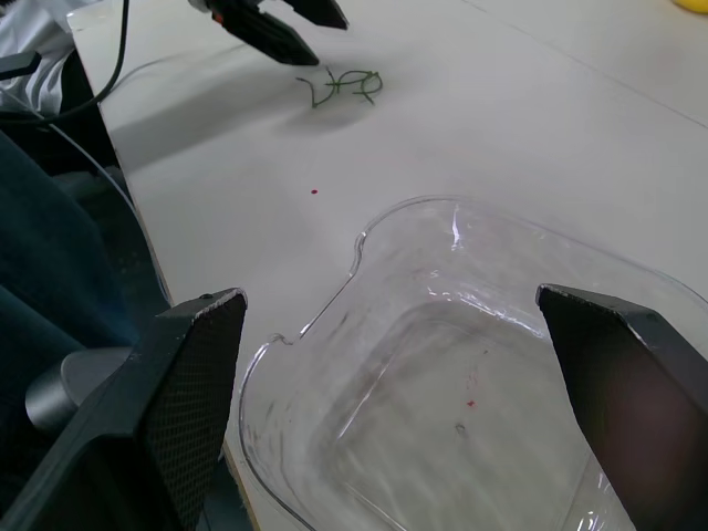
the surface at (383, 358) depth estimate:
24.0 cm
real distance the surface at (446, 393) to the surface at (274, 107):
28.8 cm
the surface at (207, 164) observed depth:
35.6 cm
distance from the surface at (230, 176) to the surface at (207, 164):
2.8 cm
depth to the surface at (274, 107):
38.9 cm
